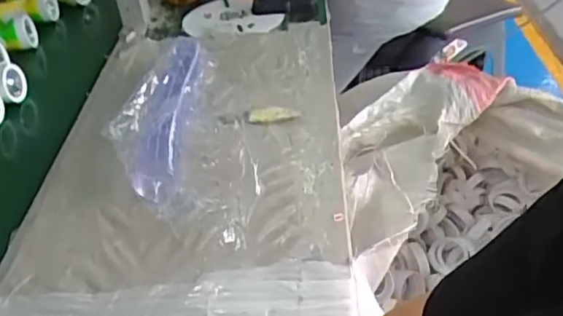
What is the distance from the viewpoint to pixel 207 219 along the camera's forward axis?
1.786ft

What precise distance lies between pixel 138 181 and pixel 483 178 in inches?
21.92

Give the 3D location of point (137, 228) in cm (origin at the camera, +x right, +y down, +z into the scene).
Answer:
(-13.3, 6.6, 53.5)

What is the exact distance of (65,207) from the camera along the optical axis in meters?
0.55

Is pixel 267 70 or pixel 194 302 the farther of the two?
pixel 267 70

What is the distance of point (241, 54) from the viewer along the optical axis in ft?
2.22

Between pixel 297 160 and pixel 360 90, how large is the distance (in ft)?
0.60

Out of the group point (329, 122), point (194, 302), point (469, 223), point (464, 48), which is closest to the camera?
point (194, 302)

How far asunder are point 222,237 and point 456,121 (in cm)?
36.3

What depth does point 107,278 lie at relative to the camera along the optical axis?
0.50m

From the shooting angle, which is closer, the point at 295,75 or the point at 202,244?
the point at 202,244

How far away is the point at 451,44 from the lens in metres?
1.12

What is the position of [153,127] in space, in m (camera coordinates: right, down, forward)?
(-0.127, -0.031, 0.573)

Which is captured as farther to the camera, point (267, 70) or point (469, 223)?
point (469, 223)

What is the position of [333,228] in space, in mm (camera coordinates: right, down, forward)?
(51, 69, 562)

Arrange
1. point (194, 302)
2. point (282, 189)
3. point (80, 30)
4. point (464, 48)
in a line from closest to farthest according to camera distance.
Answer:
1. point (194, 302)
2. point (282, 189)
3. point (80, 30)
4. point (464, 48)

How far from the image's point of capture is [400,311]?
385mm

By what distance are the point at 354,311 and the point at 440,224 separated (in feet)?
1.37

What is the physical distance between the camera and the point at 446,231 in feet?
2.86

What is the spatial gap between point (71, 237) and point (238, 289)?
166mm

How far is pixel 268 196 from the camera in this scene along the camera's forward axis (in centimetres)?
57.7

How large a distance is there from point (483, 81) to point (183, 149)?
38.0 cm

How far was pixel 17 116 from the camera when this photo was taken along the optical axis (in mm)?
666
